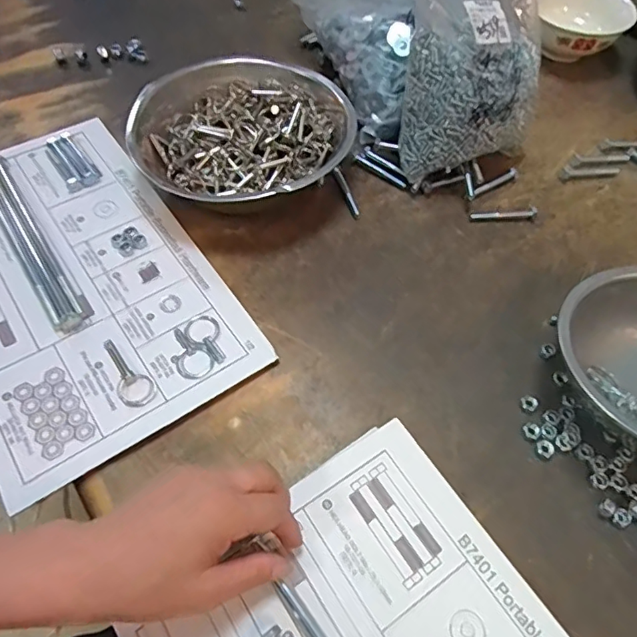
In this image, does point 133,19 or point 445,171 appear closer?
point 445,171

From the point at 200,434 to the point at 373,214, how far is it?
0.943ft

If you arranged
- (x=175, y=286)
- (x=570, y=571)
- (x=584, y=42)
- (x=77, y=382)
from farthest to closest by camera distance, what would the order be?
(x=584, y=42) > (x=175, y=286) > (x=77, y=382) > (x=570, y=571)

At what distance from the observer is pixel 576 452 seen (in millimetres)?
412

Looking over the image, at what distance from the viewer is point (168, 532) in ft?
0.936

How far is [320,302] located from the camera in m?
0.482

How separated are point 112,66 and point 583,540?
2.463 ft

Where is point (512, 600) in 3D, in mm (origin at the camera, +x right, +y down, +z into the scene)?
(129, 188, 345)

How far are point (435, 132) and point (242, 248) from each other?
0.744 feet

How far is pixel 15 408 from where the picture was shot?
406 mm

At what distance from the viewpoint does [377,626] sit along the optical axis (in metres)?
0.335

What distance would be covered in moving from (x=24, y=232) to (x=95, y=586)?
37.5 cm

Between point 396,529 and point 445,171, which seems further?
point 445,171

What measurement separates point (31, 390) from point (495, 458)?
37.2cm

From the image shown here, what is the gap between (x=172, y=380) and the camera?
432 millimetres

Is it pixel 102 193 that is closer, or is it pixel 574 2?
pixel 102 193

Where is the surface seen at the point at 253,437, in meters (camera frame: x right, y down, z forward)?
(-0.051, 0.094, 0.410)

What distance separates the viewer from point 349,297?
489mm

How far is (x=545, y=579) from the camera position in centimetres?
36.3

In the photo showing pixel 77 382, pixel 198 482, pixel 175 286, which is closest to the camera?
pixel 198 482

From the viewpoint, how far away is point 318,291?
488mm

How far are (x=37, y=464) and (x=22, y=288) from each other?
172 mm

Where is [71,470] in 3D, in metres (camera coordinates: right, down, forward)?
(-0.180, 0.111, 0.380)
